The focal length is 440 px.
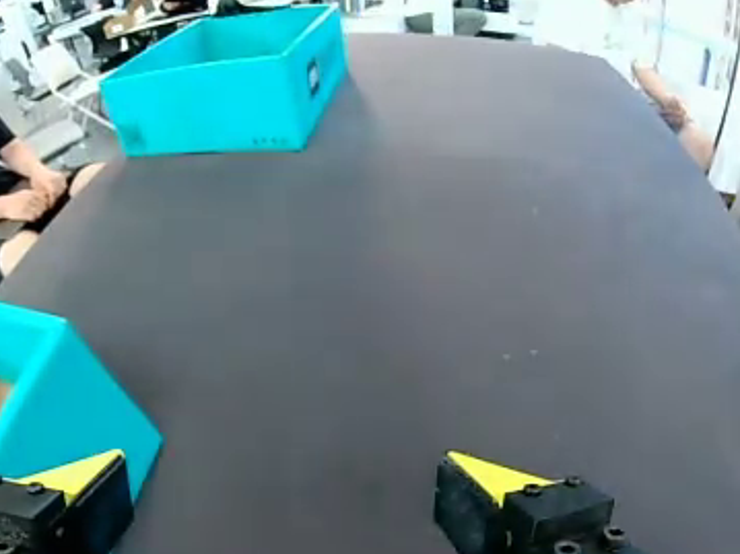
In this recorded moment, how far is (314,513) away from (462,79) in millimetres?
755

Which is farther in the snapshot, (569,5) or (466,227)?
(569,5)

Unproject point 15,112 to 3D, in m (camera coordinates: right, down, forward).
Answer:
(-3.106, -1.582, 2.771)

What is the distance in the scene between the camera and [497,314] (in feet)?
1.20

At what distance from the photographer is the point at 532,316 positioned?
0.36 metres

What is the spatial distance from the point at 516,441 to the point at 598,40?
150.8 centimetres

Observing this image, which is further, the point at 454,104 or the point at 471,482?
the point at 454,104

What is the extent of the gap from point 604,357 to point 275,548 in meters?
0.30

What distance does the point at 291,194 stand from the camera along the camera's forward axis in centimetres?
49.6

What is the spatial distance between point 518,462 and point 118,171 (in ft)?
2.09

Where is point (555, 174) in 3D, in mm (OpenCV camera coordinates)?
(245, -132, 522)

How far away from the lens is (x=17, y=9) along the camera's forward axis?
354.9 cm

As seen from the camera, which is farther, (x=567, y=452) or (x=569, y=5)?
(x=569, y=5)

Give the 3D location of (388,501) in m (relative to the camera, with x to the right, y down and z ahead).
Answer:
(0.017, 0.145, 0.258)

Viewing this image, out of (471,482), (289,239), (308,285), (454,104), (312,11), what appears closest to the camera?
(471,482)

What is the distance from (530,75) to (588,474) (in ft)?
2.53

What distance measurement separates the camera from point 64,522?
5.7cm

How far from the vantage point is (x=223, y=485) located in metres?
0.26

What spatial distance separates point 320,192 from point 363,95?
0.29 metres

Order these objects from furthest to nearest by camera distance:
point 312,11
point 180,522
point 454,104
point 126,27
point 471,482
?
point 126,27, point 312,11, point 454,104, point 180,522, point 471,482

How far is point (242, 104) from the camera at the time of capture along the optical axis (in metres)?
0.52

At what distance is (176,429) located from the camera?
0.29 meters

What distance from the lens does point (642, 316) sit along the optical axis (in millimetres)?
360
